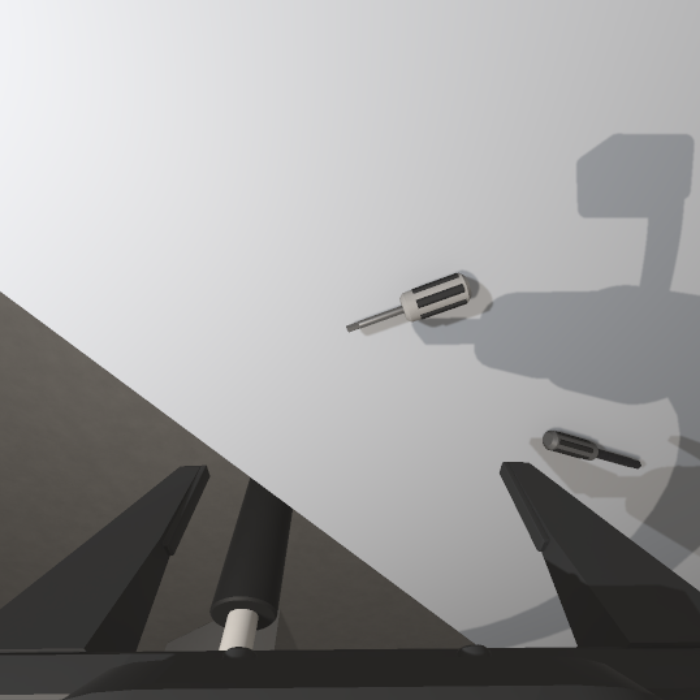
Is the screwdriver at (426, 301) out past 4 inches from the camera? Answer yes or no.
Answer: yes
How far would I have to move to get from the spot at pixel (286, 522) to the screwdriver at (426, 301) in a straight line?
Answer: 18.7 inches
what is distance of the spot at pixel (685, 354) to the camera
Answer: 11.3 inches
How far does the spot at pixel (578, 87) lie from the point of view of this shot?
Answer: 7.8 inches
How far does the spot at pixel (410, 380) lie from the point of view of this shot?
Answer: 11.6 inches
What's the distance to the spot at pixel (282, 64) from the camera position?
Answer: 7.5 inches
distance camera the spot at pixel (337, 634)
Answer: 71.7 inches
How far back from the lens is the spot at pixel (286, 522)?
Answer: 21.5 inches
